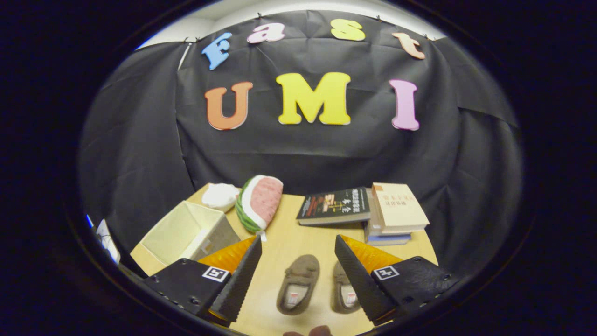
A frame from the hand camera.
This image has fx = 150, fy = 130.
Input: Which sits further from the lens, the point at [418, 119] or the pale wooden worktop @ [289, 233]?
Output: point at [418, 119]
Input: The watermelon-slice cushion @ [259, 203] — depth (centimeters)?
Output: 48.8
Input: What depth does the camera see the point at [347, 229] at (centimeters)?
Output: 49.2
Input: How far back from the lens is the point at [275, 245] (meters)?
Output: 0.425
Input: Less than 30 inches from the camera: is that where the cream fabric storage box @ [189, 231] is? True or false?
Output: True
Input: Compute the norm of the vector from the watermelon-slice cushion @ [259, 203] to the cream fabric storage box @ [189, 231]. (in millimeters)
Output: 307
